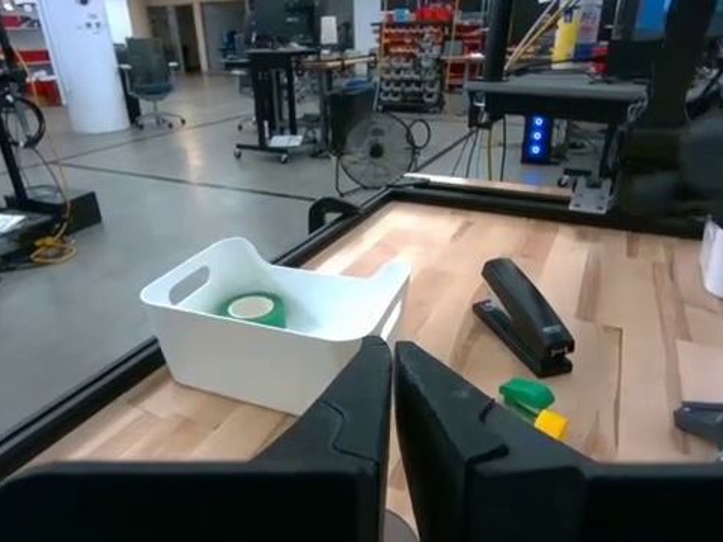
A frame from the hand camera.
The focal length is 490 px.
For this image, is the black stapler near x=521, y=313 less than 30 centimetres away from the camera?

no

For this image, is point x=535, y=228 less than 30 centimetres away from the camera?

no

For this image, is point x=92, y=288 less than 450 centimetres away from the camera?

yes

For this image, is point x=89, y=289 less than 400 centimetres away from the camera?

yes

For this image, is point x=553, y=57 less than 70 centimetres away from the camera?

no

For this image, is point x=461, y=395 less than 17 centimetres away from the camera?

yes

